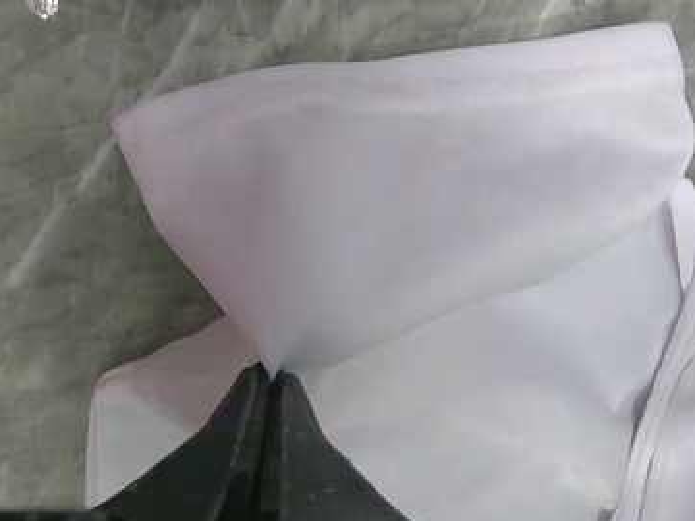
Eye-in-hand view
<question>Is it the point at column 72, row 421 or the point at column 643, row 85 that's closer to the camera?
a: the point at column 72, row 421
b: the point at column 643, row 85</question>
<answer>a</answer>
<question>what is distance of the point at column 282, row 182 to the camera
a: 7.1 cm
b: 11.9 cm
c: 19.9 cm</question>
<answer>c</answer>
<question>How much farther off is the point at column 539, row 438 than the point at column 331, row 261?
a: 1.9 cm
b: 1.1 cm
c: 5.6 cm
d: 3.2 cm</question>
<answer>c</answer>
<question>Depth estimate for the point at column 369, row 16, please.
a: 6.8 cm
b: 34.1 cm
c: 19.9 cm
d: 11.6 cm</question>
<answer>c</answer>
<question>Can you estimate how far the point at column 539, row 438 is from the point at column 282, row 182?
a: 13.5 cm
b: 9.6 cm</question>
<answer>a</answer>
<question>Looking at this photo, what's the depth of the point at column 99, row 4?
a: 17.2 cm
b: 26.9 cm</question>
<answer>a</answer>
<question>How far is it from the point at column 72, row 421 over to the point at column 643, row 85?
a: 55.4 cm
b: 19.2 cm
c: 11.3 cm
d: 32.6 cm</question>
<answer>b</answer>
<question>How far do you reckon the point at column 99, row 4 is from the point at column 331, row 261?
a: 8.7 cm
b: 82.1 cm
c: 18.3 cm
d: 38.8 cm</question>
<answer>a</answer>
